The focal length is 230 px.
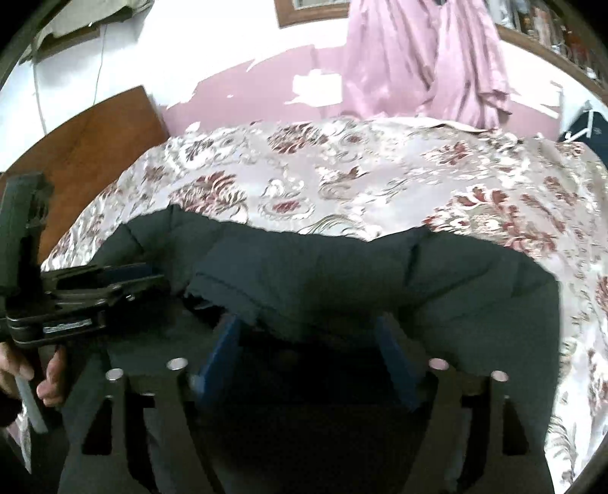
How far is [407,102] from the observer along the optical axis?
65.0 centimetres

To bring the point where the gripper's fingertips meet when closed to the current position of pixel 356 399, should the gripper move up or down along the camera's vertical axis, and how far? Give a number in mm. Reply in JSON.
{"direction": "down", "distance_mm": 45}

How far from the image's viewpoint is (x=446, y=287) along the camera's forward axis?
140 millimetres

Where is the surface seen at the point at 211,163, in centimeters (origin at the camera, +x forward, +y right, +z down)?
(70.3, -31.7, -31.5)

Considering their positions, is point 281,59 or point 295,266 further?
point 281,59

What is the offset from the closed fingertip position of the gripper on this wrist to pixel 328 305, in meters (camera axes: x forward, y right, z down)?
(0.016, 0.014, -0.006)

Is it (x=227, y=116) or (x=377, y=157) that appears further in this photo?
(x=227, y=116)

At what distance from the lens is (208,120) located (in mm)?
997

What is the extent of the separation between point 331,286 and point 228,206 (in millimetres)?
265

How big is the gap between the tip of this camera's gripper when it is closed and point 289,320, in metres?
0.016

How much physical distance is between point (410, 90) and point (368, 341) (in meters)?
0.870

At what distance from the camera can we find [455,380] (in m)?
0.059

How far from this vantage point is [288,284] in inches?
5.93

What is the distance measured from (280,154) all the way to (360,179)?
33.2 centimetres

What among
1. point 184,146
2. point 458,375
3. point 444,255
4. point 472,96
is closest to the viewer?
point 458,375

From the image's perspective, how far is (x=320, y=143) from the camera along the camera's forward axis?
58.3 cm

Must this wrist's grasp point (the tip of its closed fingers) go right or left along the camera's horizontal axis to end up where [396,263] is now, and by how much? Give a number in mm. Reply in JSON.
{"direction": "right", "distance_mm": 66}

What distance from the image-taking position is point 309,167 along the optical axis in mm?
450

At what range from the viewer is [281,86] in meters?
0.792

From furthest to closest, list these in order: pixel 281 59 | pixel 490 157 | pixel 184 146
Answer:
1. pixel 184 146
2. pixel 281 59
3. pixel 490 157

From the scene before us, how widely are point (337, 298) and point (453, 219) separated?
0.181 m

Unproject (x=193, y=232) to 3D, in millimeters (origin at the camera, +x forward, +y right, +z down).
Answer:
(220, -114, -25)

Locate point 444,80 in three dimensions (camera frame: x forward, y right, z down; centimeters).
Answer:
(51.6, 47.5, -60.3)

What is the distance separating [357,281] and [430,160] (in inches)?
19.16

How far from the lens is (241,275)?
153 millimetres

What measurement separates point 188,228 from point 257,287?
0.441 feet

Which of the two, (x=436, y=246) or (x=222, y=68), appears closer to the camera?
(x=436, y=246)
